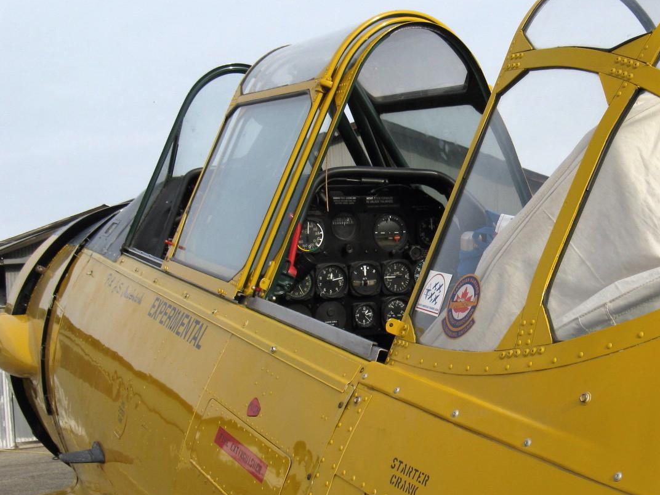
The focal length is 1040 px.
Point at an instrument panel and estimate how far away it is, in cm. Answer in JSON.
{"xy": [361, 255], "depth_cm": 322.0}
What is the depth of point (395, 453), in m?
1.65
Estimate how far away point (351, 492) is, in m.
1.67
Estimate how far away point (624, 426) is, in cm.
138.9
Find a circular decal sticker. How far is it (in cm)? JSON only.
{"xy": [461, 307], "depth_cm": 174.9}
